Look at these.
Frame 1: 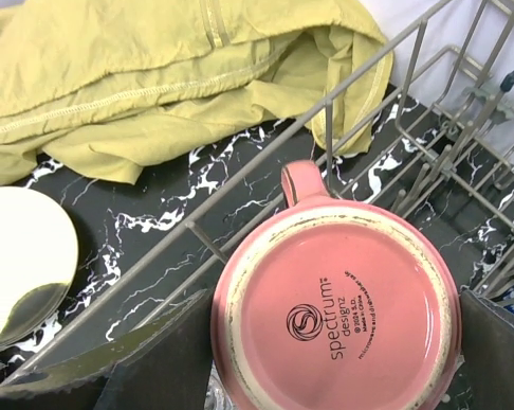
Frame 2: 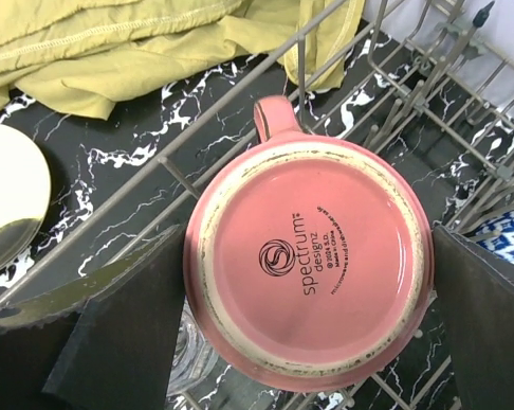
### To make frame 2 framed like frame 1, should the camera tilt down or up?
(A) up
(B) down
A

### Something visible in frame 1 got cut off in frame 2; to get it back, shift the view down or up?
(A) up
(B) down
A

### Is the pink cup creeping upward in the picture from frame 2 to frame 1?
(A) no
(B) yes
A

